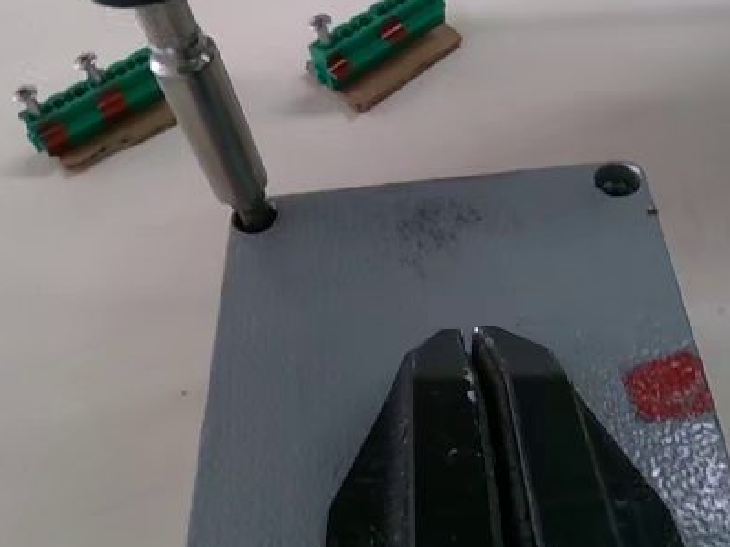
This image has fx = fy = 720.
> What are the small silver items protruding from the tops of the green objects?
They appear to be metal screws.
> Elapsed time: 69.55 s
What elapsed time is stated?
69.55 s
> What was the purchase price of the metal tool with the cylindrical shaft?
The photo cannot show that.
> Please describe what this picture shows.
A black gripper is positioned over a flat grey plate with holes in its corners, with a metal tool standing in one hole and two green parts with screws lying on the pale surface behind it.
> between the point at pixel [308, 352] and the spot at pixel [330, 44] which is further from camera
spot at pixel [330, 44]
